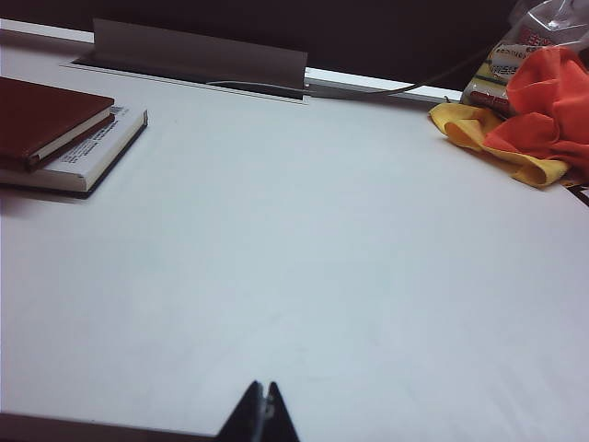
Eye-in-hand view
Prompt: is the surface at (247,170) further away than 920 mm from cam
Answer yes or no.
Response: No

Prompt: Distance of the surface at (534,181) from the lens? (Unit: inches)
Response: The depth is 21.5 in.

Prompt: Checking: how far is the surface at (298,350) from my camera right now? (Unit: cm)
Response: Maybe 26.8 cm.

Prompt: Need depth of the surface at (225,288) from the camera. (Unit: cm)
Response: 30.4 cm.

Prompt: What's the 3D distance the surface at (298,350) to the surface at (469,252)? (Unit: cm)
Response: I'd say 20.9 cm.

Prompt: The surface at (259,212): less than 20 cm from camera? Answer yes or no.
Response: No

